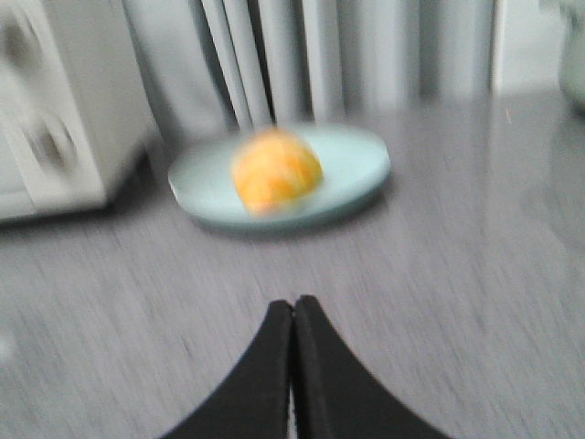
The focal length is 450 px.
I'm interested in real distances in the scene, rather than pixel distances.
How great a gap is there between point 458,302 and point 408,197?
0.147m

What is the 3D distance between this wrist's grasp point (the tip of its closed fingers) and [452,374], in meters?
0.126

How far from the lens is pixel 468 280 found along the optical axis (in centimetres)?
27.3

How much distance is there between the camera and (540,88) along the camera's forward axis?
2.148 feet

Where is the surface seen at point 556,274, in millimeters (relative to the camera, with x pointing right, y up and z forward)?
(154, -38, 267)

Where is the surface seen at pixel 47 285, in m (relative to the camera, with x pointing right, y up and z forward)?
(-0.183, -0.056, 0.332)

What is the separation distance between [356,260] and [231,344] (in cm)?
10.6

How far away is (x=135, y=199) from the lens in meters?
0.461

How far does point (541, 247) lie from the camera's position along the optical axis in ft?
0.966

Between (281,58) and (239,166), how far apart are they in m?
0.283

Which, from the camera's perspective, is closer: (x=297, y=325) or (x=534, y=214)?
(x=297, y=325)

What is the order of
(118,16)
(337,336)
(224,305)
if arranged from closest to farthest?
1. (337,336)
2. (224,305)
3. (118,16)

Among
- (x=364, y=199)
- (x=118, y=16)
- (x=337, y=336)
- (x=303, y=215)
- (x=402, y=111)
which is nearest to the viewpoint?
(x=337, y=336)

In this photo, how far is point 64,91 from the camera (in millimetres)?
349

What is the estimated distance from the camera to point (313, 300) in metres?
0.112

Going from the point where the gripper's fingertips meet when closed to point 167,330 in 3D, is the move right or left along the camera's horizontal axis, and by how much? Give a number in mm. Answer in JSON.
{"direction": "left", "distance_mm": 77}

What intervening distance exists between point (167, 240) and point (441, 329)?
0.754ft

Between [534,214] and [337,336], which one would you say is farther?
[534,214]

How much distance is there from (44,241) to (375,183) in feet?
0.960

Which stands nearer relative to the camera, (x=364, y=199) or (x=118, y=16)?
(x=364, y=199)

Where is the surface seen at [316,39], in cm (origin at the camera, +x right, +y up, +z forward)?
(2.8, 23.4, 62.0)

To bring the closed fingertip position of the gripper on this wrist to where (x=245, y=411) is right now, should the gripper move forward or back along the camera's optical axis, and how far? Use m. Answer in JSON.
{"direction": "back", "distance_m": 0.050}

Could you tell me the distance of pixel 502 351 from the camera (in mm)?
218

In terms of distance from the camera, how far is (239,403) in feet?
0.228

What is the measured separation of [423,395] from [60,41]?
0.345m

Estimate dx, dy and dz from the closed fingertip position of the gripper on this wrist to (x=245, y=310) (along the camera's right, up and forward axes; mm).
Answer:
(-32, -30, 157)

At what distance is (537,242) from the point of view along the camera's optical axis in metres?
0.299
